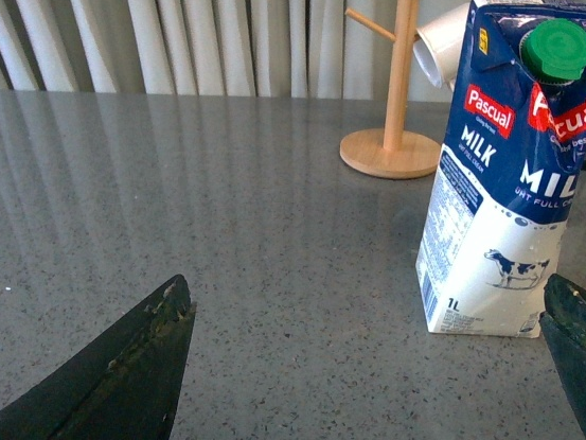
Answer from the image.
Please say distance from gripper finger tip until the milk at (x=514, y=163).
roughly 14 cm
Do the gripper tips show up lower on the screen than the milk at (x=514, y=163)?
yes
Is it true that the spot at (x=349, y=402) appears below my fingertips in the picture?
yes
